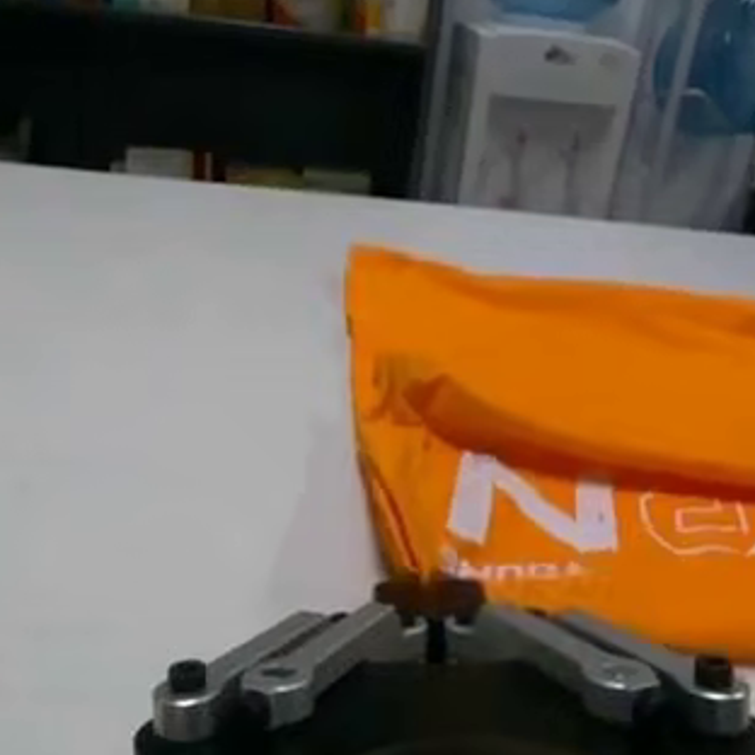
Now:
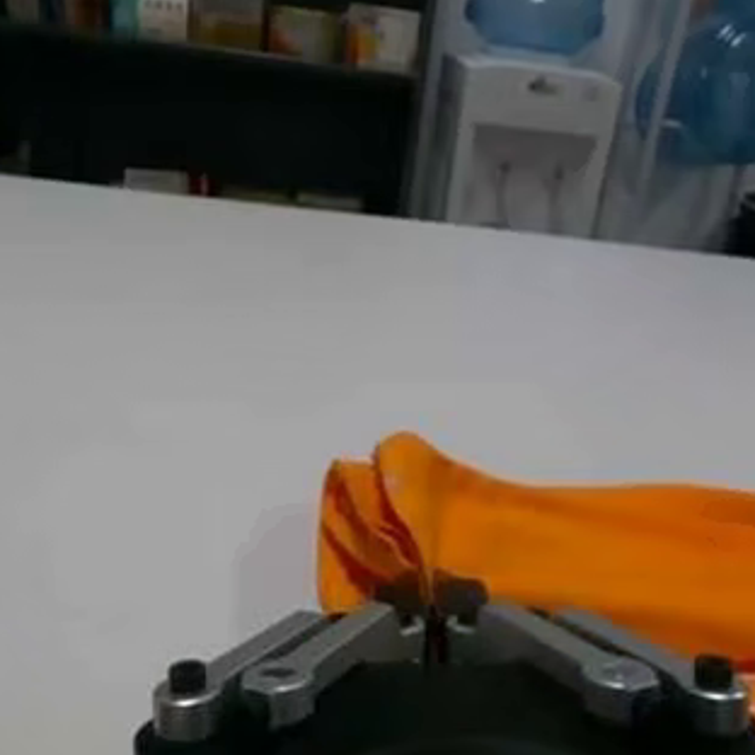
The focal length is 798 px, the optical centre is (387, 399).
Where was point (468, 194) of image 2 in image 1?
[482, 168]
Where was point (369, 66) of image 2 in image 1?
[377, 36]
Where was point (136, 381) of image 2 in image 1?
[141, 398]
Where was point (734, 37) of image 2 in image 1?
out of view
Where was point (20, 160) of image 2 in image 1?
[20, 140]
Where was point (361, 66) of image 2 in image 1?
[370, 36]
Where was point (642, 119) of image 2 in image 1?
[661, 88]
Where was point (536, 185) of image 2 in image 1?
[552, 156]
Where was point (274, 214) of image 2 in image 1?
[285, 199]
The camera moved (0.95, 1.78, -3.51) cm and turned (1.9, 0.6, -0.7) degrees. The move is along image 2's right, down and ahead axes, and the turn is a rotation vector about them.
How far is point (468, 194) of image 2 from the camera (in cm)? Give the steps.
Match in image 1: (482, 168)
Lens distortion: small
Without the rotation = (482, 168) rotated by (-1.9, -0.6, 0.7) degrees = (475, 198)
Shift in x = 475 - 468 = 7 px, too small to triangulate
Depth by eye ≈ 154.1 cm
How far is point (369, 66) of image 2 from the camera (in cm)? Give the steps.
Match in image 1: (377, 36)
Lens distortion: small
Without the rotation = (377, 36) rotated by (-1.9, -0.6, 0.7) degrees = (373, 67)
Shift in x = 373 - 369 = 4 px, too small to triangulate
Depth by eye ≈ 154.7 cm
